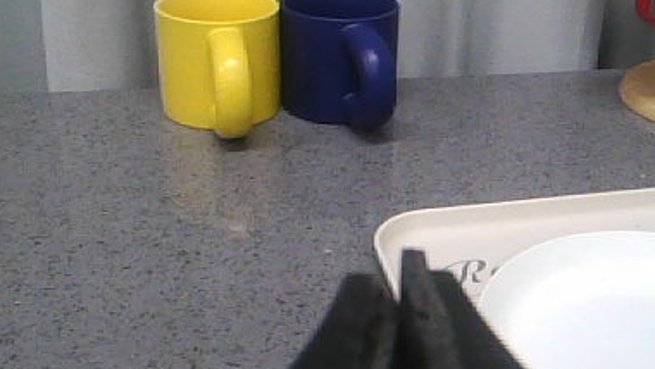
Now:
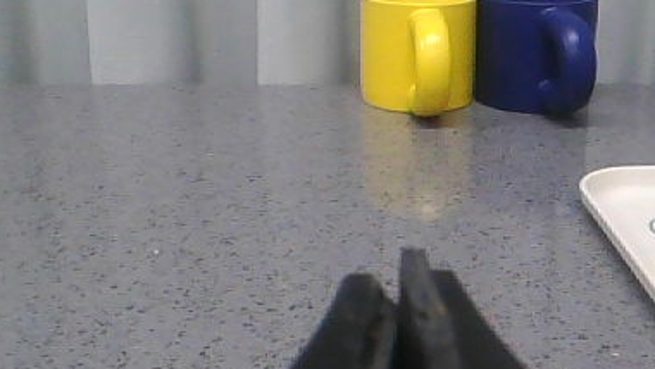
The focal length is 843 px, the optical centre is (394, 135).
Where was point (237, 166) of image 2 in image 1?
[21, 222]
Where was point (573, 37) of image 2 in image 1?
[373, 57]
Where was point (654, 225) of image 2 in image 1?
hidden
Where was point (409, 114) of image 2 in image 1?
[212, 134]
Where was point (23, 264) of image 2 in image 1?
out of view
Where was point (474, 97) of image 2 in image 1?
[281, 106]
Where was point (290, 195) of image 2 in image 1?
[80, 263]
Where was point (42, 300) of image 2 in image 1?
out of view
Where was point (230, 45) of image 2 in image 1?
[14, 45]
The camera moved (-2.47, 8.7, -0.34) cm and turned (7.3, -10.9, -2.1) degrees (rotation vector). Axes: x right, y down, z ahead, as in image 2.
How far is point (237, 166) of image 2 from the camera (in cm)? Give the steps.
Match in image 1: (21, 222)
Lens distortion: small
Without the rotation = (21, 222) rotated by (-7.3, 10.9, 2.1) degrees = (190, 313)
Shift in y = 313 - 166 = 147 px
Pixels from centre = 313 - 135 = 178 px
Depth = (focal length * move down - pixels from centre * move ahead) / shift = (843 * 8.7 - 178 * (-0.34)) / 147 = (7334.1 - (-60.52)) / 147 = 7394.62 / 147 = 50.3 cm
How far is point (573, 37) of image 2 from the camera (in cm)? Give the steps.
Match in image 1: (373, 57)
Lens distortion: small
Without the rotation = (373, 57) rotated by (-7.3, 10.9, 2.1) degrees = (536, 167)
Shift in y = 167 - 37 = 130 px
Pixels from centre = 167 - 135 = 32 px
Depth = (focal length * move down - pixels from centre * move ahead) / shift = (843 * 8.7 - 32 * (-0.34)) / 130 = (7334.1 - (-10.88)) / 130 = 7344.98 / 130 = 56.5 cm
